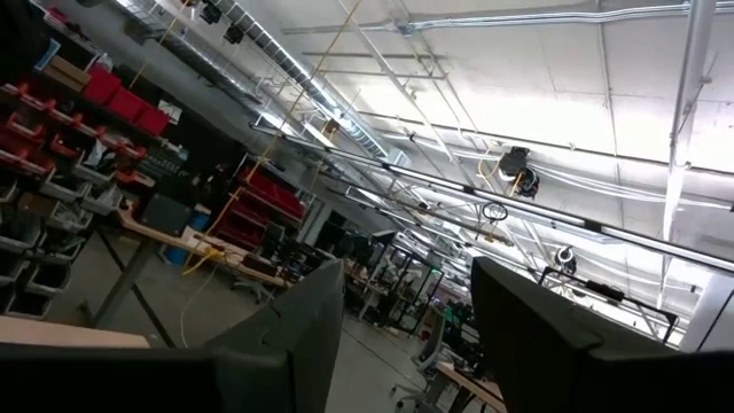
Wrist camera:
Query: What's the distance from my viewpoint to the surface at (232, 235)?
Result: Somewhere near 465 centimetres.
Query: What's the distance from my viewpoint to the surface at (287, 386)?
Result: Somewhere near 6 centimetres.
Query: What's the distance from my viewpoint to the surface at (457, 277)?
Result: Somewhere near 547 centimetres.
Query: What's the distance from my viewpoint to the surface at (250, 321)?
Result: Somewhere near 7 centimetres.
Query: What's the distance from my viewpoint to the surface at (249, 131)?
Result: Somewhere near 536 centimetres.
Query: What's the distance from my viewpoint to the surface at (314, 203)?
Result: Somewhere near 549 centimetres.
